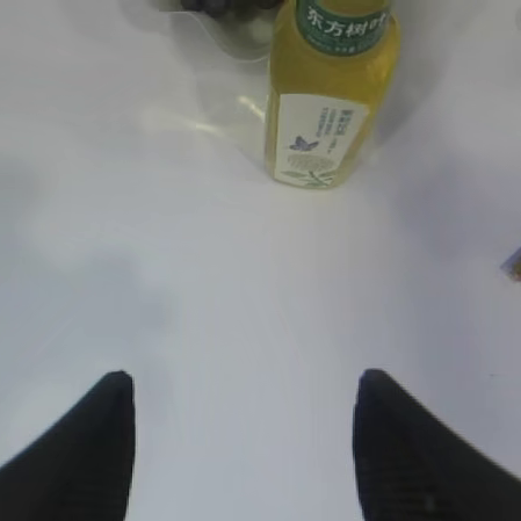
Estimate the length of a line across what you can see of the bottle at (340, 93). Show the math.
True size ≈ 5.3 cm
Edge pixels: (270, 90), (384, 96)
Apparent size = sqrt((384 - 270)^2 + (96 - 90)^2) = 114 px
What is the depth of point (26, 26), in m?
0.42
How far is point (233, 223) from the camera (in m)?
0.38
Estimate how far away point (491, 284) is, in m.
0.37
